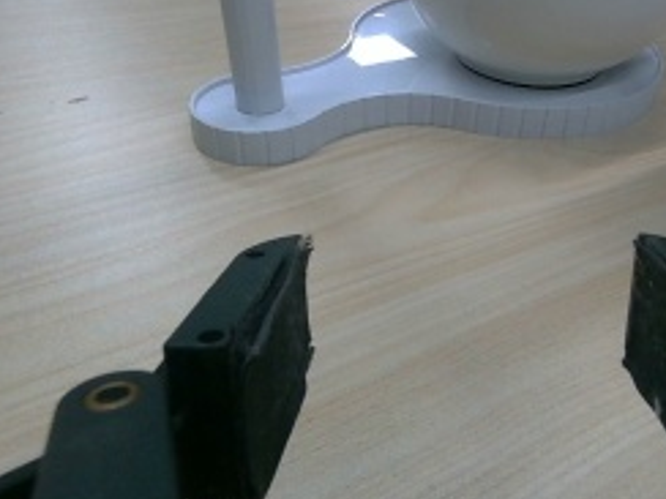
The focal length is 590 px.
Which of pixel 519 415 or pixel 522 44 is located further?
pixel 522 44

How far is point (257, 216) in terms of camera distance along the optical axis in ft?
0.721

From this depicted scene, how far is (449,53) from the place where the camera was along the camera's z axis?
0.966 ft

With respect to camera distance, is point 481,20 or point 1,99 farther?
point 1,99

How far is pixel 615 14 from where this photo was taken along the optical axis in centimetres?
21.7

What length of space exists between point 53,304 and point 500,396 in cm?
13.3

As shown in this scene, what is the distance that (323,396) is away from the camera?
0.159 m

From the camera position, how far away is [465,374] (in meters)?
0.161

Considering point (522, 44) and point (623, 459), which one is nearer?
point (623, 459)

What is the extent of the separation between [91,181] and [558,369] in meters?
0.184

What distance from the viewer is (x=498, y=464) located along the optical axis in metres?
0.141

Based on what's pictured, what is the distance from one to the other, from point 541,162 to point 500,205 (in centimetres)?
4.0

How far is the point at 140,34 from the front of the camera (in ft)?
1.180

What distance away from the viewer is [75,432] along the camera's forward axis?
0.216 feet

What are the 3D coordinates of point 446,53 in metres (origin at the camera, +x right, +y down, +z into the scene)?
(0.058, -0.100, 0.294)

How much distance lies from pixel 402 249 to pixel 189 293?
70 mm

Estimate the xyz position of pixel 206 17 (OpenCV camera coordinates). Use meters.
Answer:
(-0.078, -0.145, 0.383)

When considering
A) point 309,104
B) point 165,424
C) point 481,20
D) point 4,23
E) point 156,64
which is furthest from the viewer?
point 4,23

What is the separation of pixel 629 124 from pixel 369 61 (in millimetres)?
130

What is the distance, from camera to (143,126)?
0.273 m

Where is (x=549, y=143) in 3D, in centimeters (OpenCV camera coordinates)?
(9.8, -4.8, 25.6)

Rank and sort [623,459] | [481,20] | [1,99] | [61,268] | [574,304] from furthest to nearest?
[1,99]
[481,20]
[61,268]
[574,304]
[623,459]

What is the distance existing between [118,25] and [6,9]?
3.01 inches
